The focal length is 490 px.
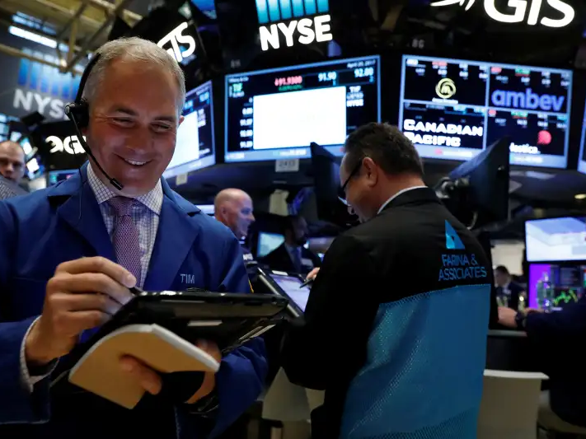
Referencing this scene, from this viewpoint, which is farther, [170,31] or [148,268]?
[170,31]

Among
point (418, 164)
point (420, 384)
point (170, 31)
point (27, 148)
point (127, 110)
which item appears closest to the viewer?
point (127, 110)

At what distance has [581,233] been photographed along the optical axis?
14.0 feet

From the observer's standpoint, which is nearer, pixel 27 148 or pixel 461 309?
pixel 461 309

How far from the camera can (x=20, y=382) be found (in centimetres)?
80

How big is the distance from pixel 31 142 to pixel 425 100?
20.0ft

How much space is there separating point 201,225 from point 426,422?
1.02 meters

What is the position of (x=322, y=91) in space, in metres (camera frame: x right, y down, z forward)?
(0.22, -0.96, 3.65)

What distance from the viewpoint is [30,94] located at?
9725 millimetres

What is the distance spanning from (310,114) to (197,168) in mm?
1224

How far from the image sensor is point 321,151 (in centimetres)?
279

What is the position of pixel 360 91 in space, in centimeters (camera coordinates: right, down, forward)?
(49, -94, 355)

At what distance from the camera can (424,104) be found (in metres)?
3.52

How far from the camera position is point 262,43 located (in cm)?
386

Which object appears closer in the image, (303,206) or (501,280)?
(303,206)

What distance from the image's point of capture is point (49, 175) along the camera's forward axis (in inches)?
280

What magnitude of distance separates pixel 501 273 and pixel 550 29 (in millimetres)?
4650

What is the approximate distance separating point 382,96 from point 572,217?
2.23m

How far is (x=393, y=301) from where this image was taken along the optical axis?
5.35 feet

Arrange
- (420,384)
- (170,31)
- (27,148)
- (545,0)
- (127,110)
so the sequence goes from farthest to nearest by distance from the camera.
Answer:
(27,148) → (170,31) → (545,0) → (420,384) → (127,110)

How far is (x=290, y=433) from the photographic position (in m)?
3.03

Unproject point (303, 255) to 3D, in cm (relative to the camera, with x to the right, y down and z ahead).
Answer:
(10, 33, 441)

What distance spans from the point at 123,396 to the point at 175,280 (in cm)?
35
